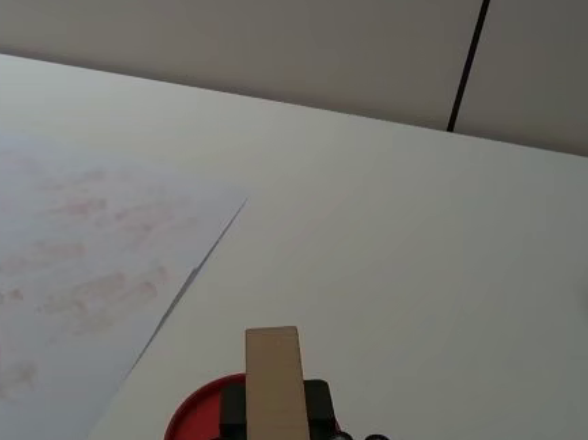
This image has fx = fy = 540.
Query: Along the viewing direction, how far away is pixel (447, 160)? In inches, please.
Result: 15.2 in
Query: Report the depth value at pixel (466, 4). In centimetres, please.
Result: 37.5 cm
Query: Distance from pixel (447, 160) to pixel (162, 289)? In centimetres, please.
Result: 22.5 cm
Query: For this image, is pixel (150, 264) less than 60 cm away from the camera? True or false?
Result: True
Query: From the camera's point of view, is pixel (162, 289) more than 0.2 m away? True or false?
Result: True
